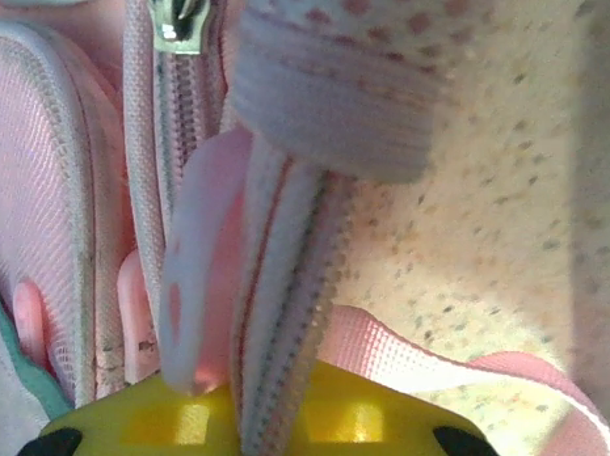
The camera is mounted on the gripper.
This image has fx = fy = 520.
Per the wrist feed, pointing the jaws at the silver slider @ (177, 1) needs a move up.
To line the gripper up with the silver slider @ (177, 1), it needs to move 1.4 centimeters left.
Looking down the gripper's axis, the fingertips are behind the silver slider @ (177, 1) by 3.2 centimeters.
